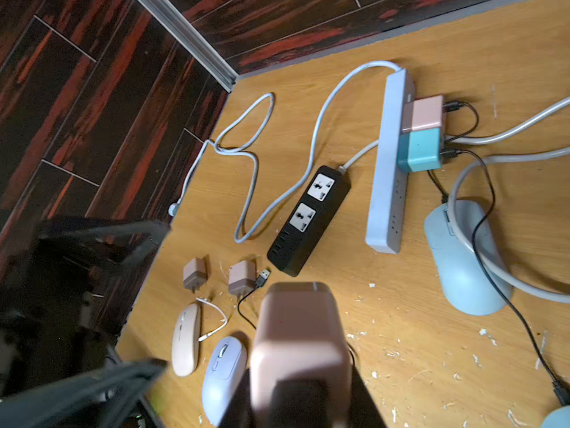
Q1. What would you say the width of the power strip near 321,200 is?
A1. Approximately 5.6 centimeters

Q2. Roughly how long would you say the power strip near 321,200 is?
A2. Approximately 15.8 centimeters

Q3. Checking: how far is the blue mouse near 471,293 from my camera right now?
A3. Approximately 26.6 centimeters

